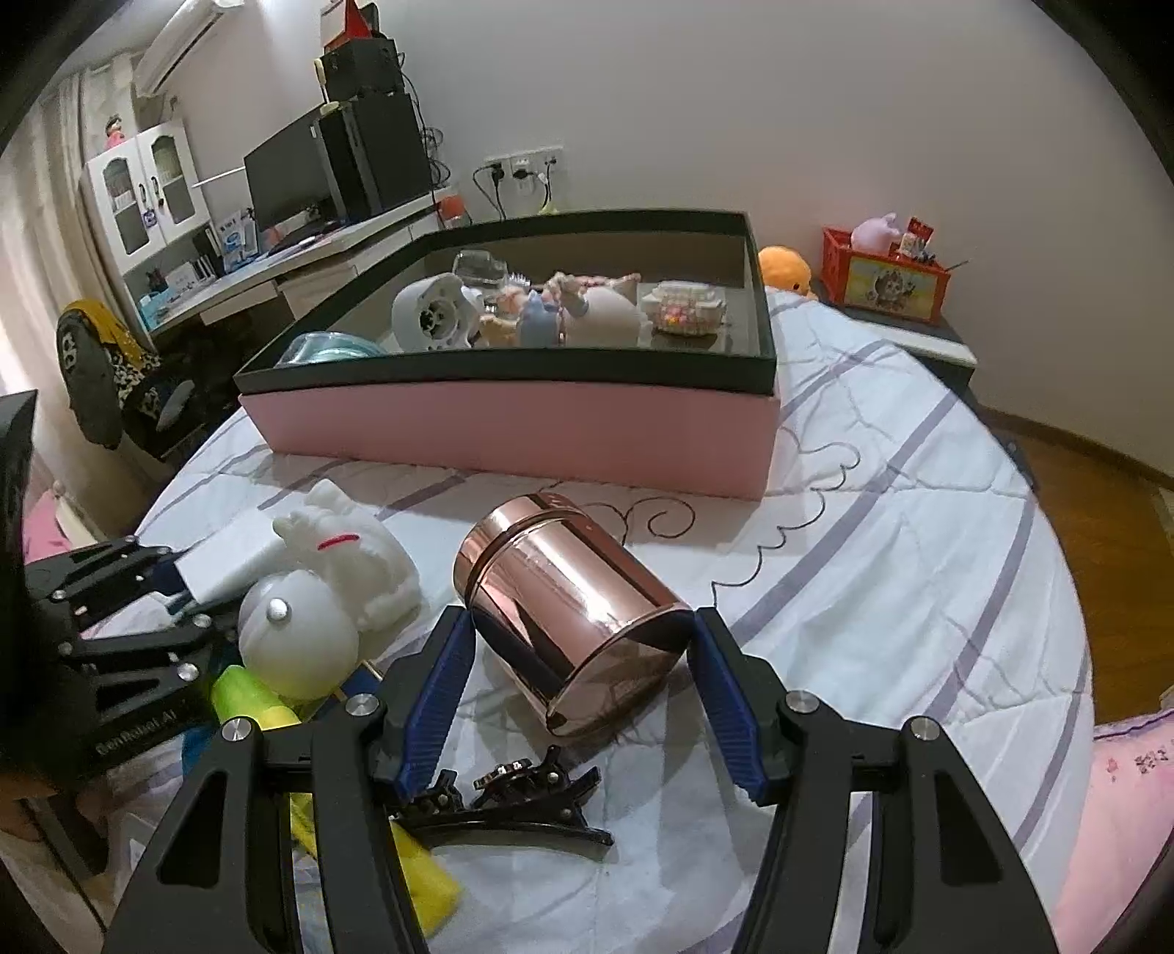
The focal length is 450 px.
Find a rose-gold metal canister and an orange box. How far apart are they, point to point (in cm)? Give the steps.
Rose-gold metal canister: pixel (577, 617), depth ~ 9.3 cm
Orange box: pixel (878, 282), depth ~ 81.5 cm
Gap in the image plane ~ 91.2 cm
Depth gap = 81.5 - 9.3 = 72.2 cm
Distance = sqrt(gap in the image plane**2 + depth gap**2) = sqrt(91.2**2 + 72.2**2) = 116.3 cm
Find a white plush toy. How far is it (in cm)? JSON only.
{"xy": [373, 577], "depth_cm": 12.8}
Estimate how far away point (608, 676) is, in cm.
9.5
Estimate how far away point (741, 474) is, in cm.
15.2
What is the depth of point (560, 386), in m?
0.147
